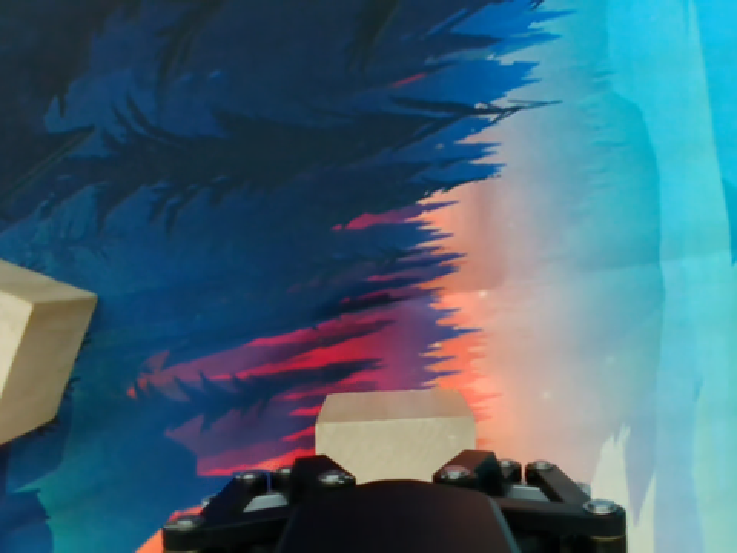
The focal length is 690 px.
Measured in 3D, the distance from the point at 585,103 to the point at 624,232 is 0.061 metres.
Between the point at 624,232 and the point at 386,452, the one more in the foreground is the point at 386,452.
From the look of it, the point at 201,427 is 0.313 metres from the camera.
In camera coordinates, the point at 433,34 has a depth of 0.309 metres.
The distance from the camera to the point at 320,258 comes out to 0.311 metres.
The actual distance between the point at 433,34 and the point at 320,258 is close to 0.111 metres.
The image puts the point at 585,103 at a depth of 0.309 metres.
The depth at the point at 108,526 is 0.314 metres.
